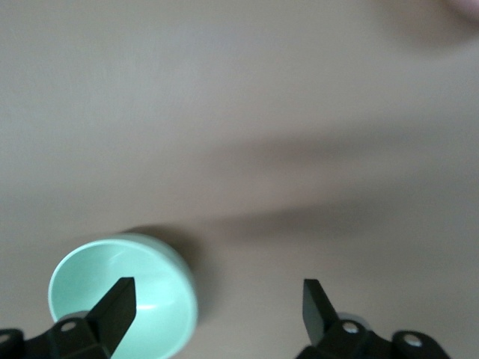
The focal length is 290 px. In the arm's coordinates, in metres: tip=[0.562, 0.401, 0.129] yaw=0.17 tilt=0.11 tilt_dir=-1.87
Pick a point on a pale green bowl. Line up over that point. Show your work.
Pale green bowl: pixel (163, 324)
Going straight down, the gripper lands at: (235, 211)
Gap right in the picture ≈ -0.074 m
Gap up in the picture ≈ -0.114 m
Picture right, in the arm's axes = (cos(yaw), sin(yaw)) = (cos(0.17), sin(0.17)) = (0.986, 0.169)
Picture up, in the arm's axes = (-sin(yaw), cos(yaw)) = (-0.169, 0.986)
Move = gap right × picture right + gap up × picture up = -0.074 × (0.986, 0.169) + (-0.114) × (-0.169, 0.986) = (-0.054, -0.125) m
Goal = tip + move = (0.562, 0.401) + (-0.054, -0.125) = (0.508, 0.276) m
Distance to move = √((-0.054)² + (-0.125)²) = 0.136 m
Lined up before moving (within 0.02 m)? 0.136 ≥ 0.02, so no
